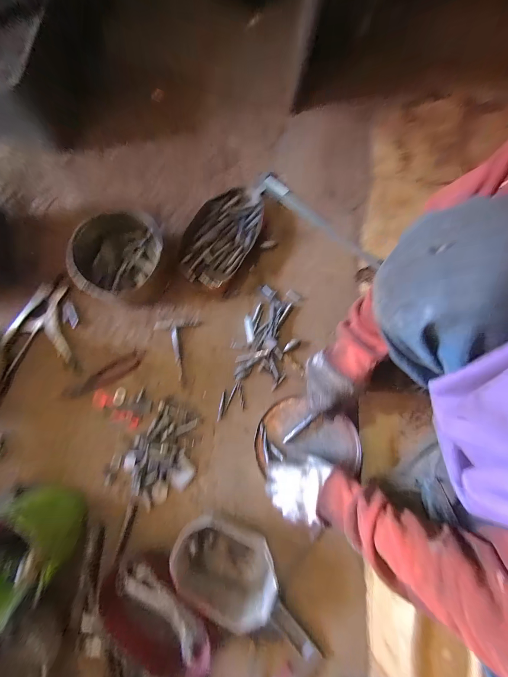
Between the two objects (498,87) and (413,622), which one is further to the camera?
(498,87)

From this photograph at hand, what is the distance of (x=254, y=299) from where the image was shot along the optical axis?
0.57 m

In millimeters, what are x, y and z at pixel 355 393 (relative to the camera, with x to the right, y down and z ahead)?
(170, 92, 416)

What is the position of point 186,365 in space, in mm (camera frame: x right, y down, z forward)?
(-148, 59, 544)

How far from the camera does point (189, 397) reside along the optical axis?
0.54 metres

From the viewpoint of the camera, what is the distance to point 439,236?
0.591 feet

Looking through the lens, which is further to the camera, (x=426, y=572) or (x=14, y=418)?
(x=14, y=418)

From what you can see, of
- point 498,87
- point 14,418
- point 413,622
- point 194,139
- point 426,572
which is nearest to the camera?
point 426,572

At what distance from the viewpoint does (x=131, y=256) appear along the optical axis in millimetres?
554

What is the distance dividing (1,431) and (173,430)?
335 mm

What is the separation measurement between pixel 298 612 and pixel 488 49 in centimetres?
154.0

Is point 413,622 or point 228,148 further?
point 228,148

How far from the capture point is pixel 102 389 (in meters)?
0.53

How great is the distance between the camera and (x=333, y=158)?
632mm

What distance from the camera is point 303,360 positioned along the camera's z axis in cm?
53.7

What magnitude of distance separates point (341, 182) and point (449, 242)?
1.851 feet

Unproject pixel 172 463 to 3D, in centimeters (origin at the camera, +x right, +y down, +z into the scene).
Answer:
(-16.7, 25.7, 50.9)

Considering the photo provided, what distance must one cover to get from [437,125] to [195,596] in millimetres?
1184

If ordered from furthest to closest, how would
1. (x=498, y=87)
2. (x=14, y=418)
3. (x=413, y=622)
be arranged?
(x=498, y=87) → (x=14, y=418) → (x=413, y=622)

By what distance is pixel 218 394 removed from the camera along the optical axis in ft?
1.79

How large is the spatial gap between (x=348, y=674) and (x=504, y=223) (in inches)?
27.65

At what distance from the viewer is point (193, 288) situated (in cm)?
56.4

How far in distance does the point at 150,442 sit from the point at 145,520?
142 mm
